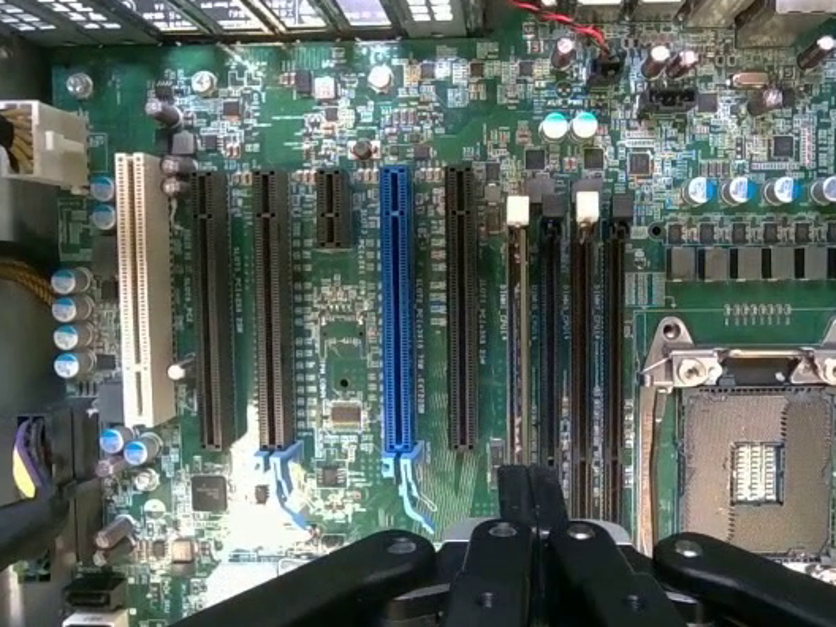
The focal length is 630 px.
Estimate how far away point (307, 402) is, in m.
0.21
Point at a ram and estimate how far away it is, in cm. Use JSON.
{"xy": [523, 334], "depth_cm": 19.9}
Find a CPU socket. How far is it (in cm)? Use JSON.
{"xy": [754, 469], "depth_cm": 20.1}
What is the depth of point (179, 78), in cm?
20.3
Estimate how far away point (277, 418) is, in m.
0.20
